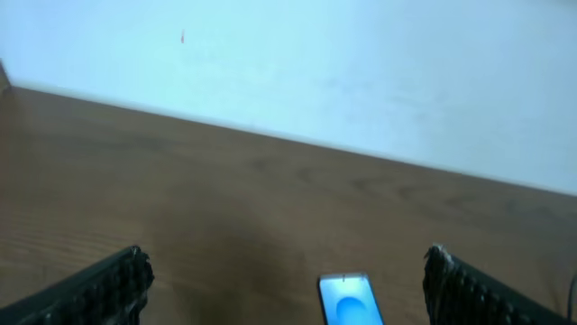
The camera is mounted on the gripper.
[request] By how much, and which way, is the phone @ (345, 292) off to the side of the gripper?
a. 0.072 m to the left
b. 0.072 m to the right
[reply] b
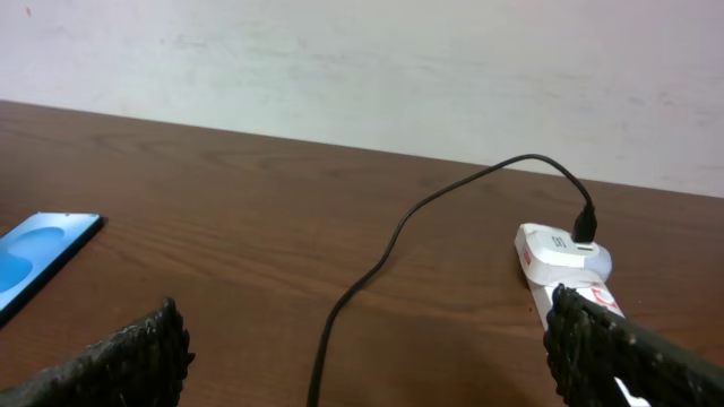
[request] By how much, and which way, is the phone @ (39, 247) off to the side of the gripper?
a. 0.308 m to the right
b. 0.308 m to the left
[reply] b
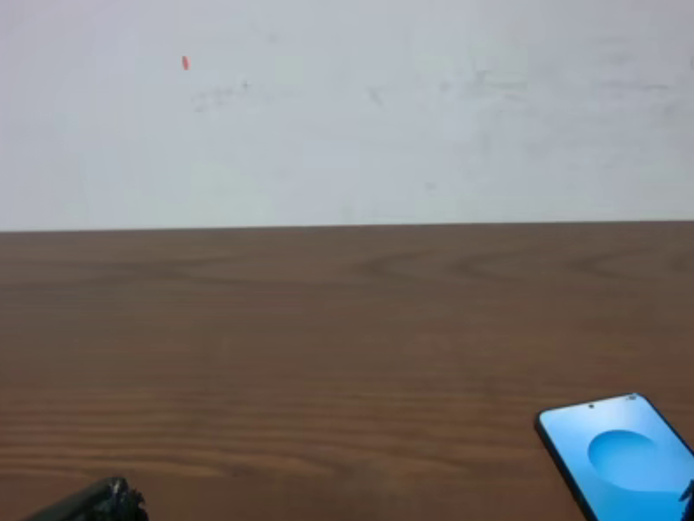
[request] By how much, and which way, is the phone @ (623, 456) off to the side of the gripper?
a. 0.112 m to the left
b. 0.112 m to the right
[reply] b
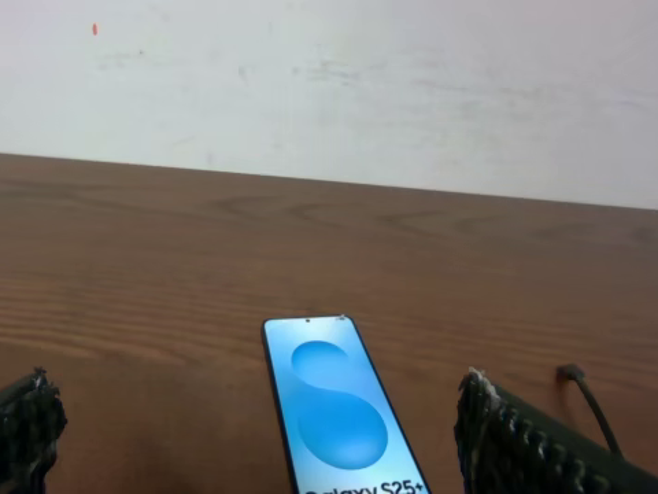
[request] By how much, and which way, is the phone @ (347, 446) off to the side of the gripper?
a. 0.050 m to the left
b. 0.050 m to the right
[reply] b
